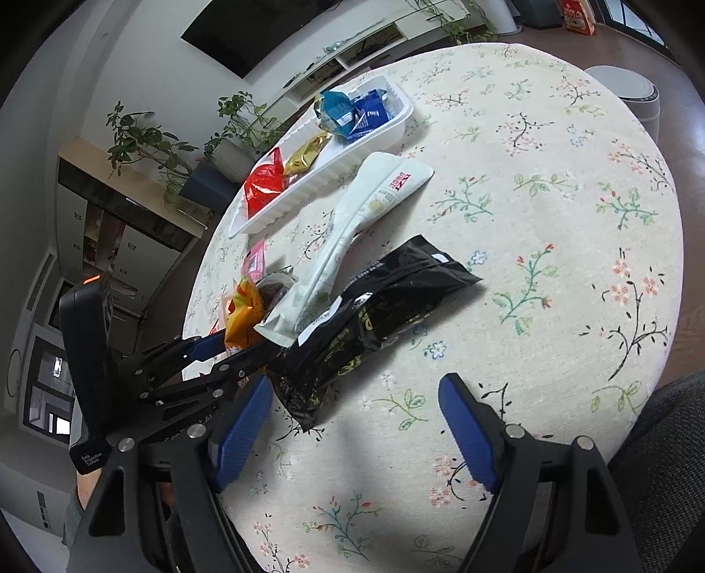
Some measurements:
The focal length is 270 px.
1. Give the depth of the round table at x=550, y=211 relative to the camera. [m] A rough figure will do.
I'd say 0.12 metres.
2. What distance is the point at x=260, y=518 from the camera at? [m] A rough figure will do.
0.16 metres, roughly.
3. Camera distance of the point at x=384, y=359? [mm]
The depth is 153 millimetres.
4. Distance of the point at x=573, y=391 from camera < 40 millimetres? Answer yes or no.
No.
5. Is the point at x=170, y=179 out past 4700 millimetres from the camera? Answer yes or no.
No.
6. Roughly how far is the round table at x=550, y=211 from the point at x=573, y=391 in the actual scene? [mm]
approx 101 millimetres
